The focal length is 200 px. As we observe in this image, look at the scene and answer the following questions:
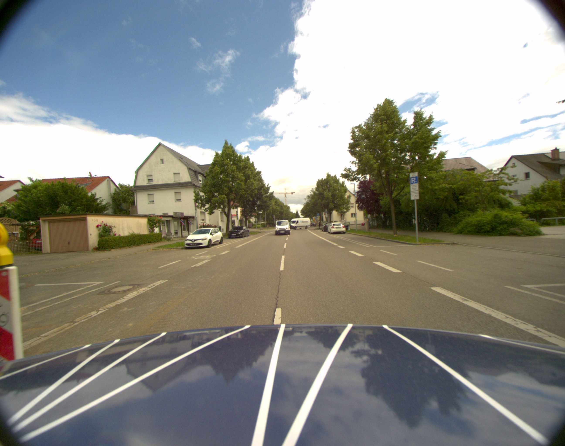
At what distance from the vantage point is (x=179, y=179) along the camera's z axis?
2930 centimetres

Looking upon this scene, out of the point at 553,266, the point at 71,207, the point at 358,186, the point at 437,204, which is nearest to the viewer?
the point at 553,266

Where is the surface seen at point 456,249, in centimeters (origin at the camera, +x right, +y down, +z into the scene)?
(848, 120, 972)

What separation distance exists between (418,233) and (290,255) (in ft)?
42.4

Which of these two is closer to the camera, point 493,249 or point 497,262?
point 497,262

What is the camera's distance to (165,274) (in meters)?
7.24

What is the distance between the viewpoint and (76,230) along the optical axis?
1346cm

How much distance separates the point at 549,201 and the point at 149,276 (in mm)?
27292

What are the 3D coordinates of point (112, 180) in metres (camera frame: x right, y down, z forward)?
(-29.10, -7.55, 33.68)

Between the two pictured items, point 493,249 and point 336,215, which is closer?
point 493,249

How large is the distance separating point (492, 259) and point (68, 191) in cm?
3259

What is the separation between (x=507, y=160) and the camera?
35.7 m

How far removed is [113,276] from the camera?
288 inches

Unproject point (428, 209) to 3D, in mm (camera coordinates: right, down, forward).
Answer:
(13692, -1470, 18794)

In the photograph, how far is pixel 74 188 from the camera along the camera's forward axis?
66.9ft

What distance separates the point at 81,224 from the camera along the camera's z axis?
13.4 meters

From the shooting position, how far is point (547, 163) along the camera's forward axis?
3183 centimetres

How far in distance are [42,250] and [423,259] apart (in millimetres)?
22385

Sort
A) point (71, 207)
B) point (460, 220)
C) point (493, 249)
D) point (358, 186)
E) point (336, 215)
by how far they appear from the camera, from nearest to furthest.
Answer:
point (493, 249) < point (460, 220) < point (71, 207) < point (358, 186) < point (336, 215)

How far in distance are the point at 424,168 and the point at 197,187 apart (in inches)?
1094

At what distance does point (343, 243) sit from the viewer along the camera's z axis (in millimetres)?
14717

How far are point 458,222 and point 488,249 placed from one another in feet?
24.0

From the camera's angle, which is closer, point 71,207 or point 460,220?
point 460,220
